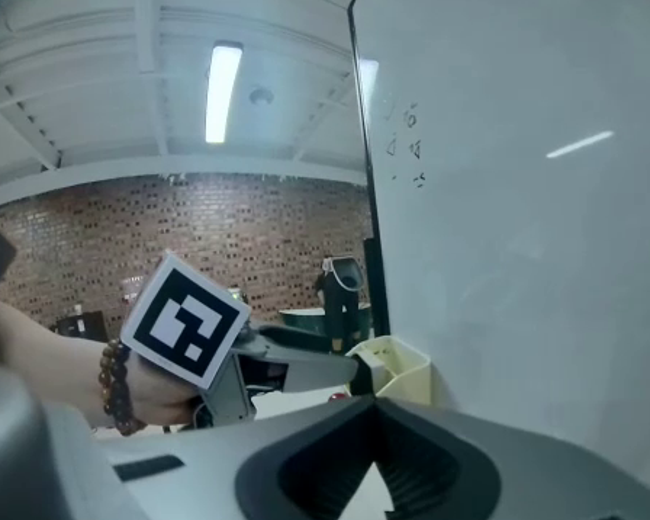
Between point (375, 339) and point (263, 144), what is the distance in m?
3.207

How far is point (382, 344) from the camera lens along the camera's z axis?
1.074 ft

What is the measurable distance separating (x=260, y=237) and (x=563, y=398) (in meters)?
3.050

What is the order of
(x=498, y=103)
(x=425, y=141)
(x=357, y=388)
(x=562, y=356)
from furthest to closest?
1. (x=357, y=388)
2. (x=425, y=141)
3. (x=498, y=103)
4. (x=562, y=356)

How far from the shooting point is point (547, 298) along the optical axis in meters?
0.096

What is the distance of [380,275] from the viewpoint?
34.7 cm

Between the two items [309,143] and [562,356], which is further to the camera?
[309,143]

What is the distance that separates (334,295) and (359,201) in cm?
196.5

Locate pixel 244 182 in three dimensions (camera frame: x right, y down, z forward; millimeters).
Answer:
(-1076, -1017, 2887)

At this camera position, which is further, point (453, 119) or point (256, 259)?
point (256, 259)

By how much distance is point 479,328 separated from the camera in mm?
157

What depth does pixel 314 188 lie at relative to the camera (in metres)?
3.311

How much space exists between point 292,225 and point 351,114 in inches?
63.76

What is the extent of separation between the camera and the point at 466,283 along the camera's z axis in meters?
0.172

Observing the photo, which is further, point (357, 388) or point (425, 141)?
point (357, 388)

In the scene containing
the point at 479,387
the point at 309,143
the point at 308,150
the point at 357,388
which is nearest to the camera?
the point at 479,387

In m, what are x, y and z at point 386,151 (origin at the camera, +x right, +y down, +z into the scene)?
(0.082, -0.158, 0.294)

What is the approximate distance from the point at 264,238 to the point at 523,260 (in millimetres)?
2999

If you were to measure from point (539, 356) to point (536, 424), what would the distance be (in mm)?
62

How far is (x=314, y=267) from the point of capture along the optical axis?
321.6 centimetres

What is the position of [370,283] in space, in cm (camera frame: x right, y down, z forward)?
(7.7, 4.1, 36.8)

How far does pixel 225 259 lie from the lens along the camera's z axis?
271.5cm

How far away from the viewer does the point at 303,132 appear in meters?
2.754
